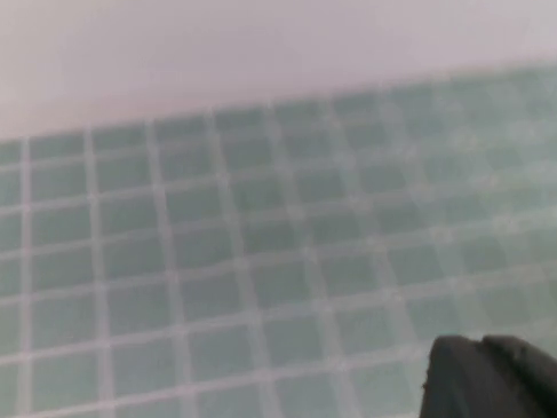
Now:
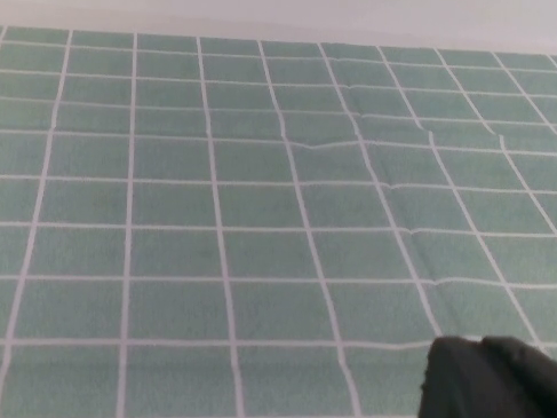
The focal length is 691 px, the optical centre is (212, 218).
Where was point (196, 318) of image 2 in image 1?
out of view
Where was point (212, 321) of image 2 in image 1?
out of view
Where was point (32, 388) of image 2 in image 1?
out of view
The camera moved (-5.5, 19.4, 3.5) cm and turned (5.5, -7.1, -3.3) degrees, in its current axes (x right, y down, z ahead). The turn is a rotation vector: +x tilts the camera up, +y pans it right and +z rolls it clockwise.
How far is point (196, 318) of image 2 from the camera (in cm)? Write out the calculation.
Same point in image 1: out of view, so can't triangulate
Depth ≈ 37.2 cm
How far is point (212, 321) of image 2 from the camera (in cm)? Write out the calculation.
Same point in image 1: out of view, so can't triangulate
Depth ≈ 37.2 cm
